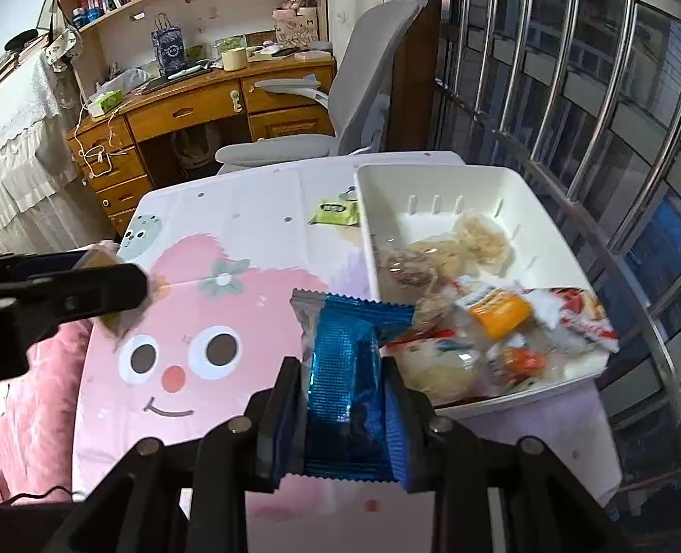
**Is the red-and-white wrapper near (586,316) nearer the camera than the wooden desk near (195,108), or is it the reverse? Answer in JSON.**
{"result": "red-and-white wrapper"}

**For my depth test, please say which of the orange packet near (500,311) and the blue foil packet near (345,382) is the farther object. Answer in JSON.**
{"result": "orange packet"}

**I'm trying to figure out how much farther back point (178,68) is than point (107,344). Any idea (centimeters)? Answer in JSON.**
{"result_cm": 73.2}

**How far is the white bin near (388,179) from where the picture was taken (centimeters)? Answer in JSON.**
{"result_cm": 41.3}

